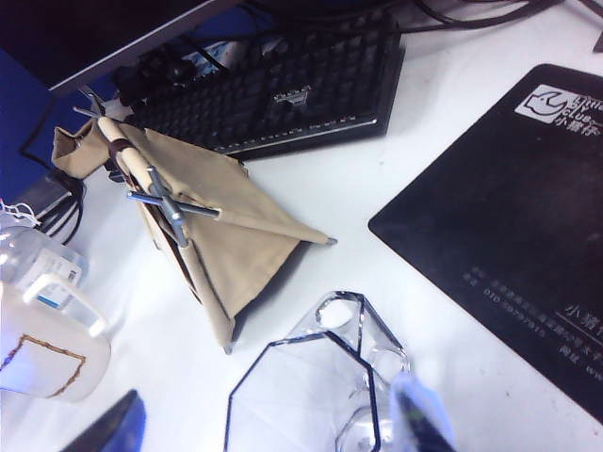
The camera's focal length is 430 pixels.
From the viewpoint of someone looking back toward the camera, is the mug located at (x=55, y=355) on their left or right?
A) left
B) right
B

If this image were displayed mirrored, would the mug show up on the left or right half?
A) right
B) left
A

